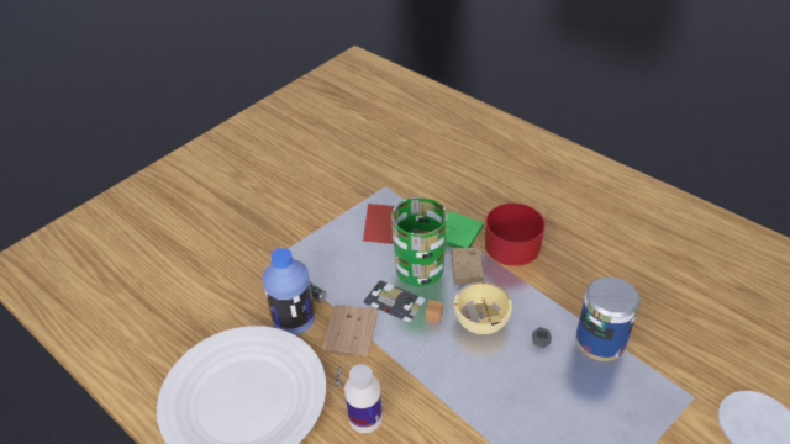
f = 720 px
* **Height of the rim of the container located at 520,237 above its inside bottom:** 5.2 cm
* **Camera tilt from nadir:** 46°
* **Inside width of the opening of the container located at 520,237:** 9.3 cm
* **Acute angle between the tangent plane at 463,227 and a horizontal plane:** 2°
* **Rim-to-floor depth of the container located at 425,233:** 11.3 cm
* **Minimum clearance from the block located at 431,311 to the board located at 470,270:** 6.1 cm
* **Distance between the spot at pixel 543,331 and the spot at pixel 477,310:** 10.8 cm
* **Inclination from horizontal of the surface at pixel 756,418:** 0°
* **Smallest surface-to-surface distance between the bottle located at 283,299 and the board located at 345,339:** 2.6 cm
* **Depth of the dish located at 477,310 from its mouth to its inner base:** 3.4 cm
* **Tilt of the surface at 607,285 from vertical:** 90°
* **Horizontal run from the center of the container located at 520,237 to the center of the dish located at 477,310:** 17.0 cm
